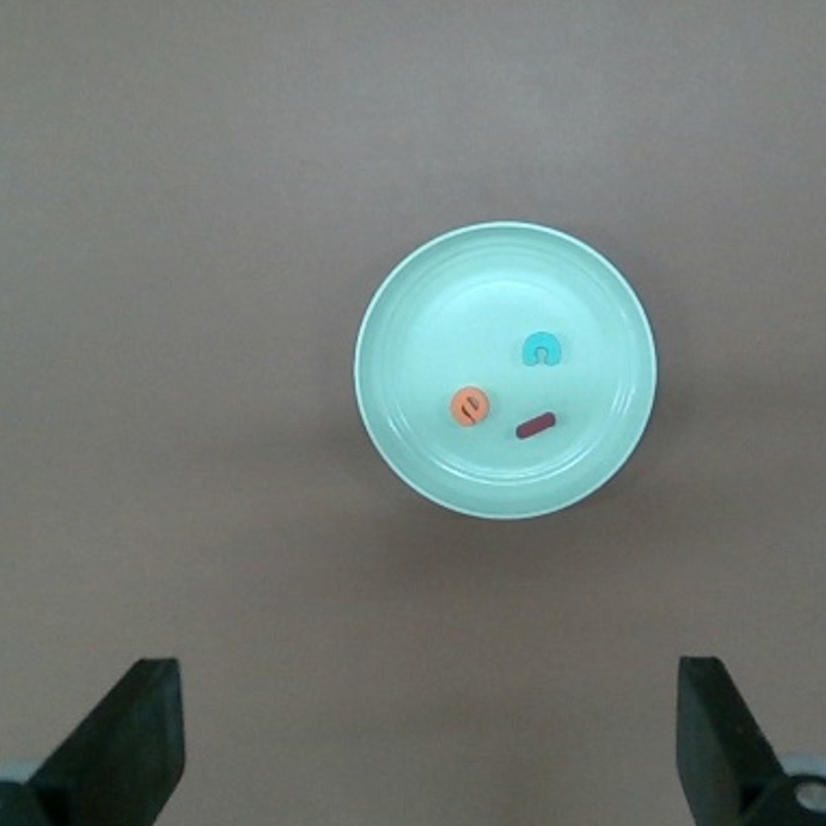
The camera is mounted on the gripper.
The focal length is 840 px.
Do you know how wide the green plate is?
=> The green plate is roughly 196 mm across.
